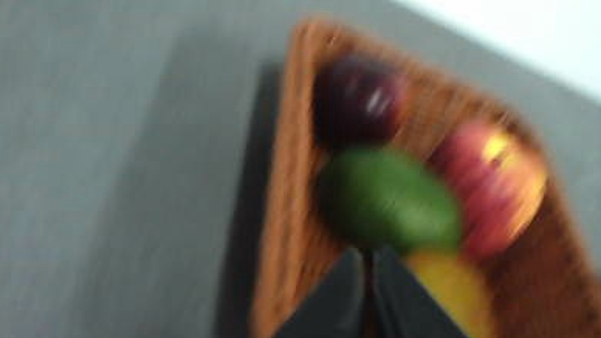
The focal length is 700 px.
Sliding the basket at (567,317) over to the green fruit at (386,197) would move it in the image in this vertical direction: up.
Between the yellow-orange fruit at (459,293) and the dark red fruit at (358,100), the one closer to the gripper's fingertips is the yellow-orange fruit.
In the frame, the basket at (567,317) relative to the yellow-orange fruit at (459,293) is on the right.
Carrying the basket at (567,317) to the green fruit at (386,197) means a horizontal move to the left in the frame.
